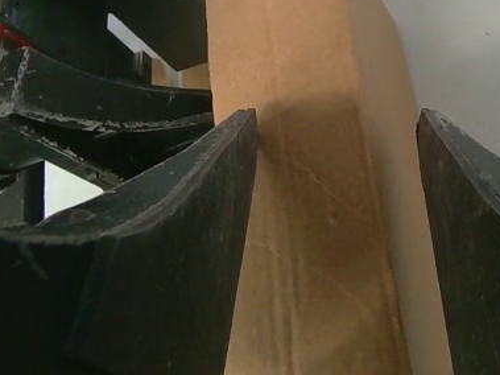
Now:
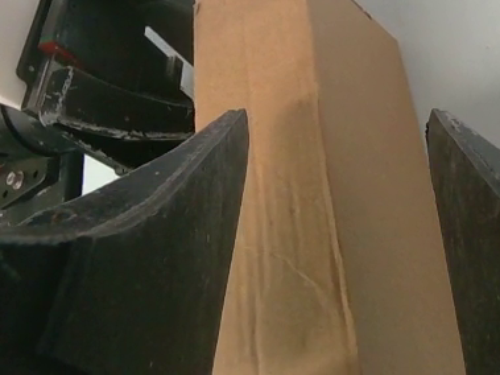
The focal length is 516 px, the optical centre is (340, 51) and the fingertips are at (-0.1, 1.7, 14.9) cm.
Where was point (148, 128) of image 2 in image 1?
[125, 118]
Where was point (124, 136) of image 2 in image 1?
[98, 128]
